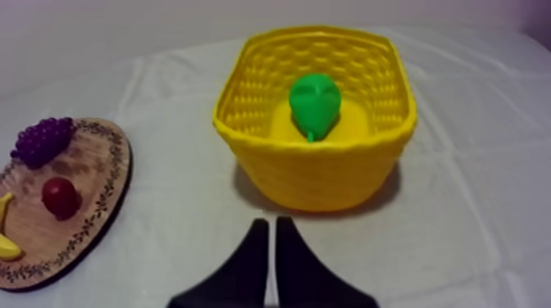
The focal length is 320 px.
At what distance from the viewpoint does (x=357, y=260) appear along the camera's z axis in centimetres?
27.8

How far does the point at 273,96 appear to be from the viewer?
1.410 feet

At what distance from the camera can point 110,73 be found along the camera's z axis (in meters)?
0.578

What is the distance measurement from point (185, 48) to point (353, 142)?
49.9 cm

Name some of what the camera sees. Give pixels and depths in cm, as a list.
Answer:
- small red fruit (61,197): 31.3 cm
- green pear (314,105): 36.6 cm
- yellow basket (311,176): 26.3 cm
- round wooden board (102,184): 35.4 cm

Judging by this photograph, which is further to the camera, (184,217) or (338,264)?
(184,217)

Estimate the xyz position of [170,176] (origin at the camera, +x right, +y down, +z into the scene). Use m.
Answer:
(-0.137, 0.026, 0.368)

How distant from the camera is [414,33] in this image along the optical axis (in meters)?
0.603

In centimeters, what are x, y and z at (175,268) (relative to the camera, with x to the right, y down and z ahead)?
(-10.6, 10.9, 28.2)

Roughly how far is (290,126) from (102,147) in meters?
0.270

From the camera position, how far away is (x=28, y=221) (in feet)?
1.065

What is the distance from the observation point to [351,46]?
0.388 m

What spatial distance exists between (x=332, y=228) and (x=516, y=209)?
0.725 ft

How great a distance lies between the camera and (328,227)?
306 mm

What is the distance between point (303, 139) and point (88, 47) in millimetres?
539

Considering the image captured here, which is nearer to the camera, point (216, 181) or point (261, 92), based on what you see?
point (216, 181)

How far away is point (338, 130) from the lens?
400mm

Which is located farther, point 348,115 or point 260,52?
point 348,115
